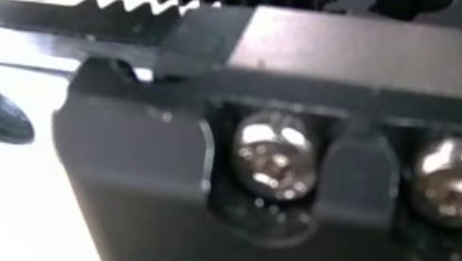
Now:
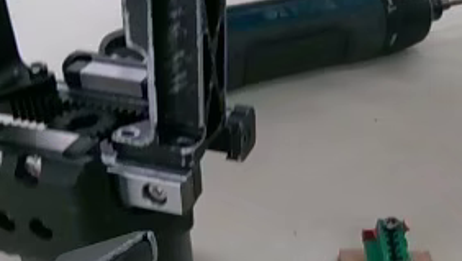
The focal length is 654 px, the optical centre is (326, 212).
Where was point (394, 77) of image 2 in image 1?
out of view
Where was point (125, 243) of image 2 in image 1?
on the gripper
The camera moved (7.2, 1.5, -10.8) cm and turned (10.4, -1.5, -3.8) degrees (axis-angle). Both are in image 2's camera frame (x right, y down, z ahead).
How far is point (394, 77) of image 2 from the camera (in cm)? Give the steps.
In image 1: out of view, so can't triangulate
Estimated depth ≈ 33.6 cm
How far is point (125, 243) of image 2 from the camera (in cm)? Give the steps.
In image 1: it moves with the camera, so can't triangulate
Estimated depth ≈ 9.1 cm
